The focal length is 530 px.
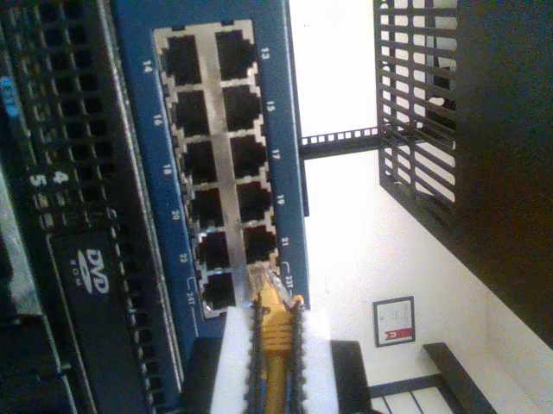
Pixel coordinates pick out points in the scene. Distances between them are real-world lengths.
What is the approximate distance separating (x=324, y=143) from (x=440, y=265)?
2.351 meters

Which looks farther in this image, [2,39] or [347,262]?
[347,262]

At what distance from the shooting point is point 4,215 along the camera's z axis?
0.439 ft

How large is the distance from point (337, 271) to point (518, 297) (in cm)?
273.4

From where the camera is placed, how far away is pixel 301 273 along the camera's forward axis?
0.169m

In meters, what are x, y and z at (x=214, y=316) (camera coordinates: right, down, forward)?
(-0.022, 0.036, 0.170)

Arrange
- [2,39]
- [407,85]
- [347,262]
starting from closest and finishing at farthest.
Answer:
1. [2,39]
2. [407,85]
3. [347,262]

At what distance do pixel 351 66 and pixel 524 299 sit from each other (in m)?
1.848

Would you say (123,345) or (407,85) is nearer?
(123,345)

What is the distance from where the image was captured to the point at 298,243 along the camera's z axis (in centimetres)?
16.6

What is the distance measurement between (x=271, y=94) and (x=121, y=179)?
48 mm

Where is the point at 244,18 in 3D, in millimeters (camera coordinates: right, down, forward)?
(-10, -50, 141)

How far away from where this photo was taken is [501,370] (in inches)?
124.91

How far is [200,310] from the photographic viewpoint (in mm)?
168

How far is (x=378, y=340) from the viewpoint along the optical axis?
312.9cm

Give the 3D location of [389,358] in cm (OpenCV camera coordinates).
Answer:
(63.4, 91.6, 315.7)

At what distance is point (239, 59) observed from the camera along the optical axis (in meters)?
0.145

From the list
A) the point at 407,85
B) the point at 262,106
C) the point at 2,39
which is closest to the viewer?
the point at 2,39

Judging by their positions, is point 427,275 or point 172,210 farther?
point 427,275

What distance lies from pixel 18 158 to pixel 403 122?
0.430 meters

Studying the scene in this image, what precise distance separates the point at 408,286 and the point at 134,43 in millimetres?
3078

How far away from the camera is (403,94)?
1.639ft

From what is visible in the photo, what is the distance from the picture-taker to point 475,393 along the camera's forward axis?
119.88 inches
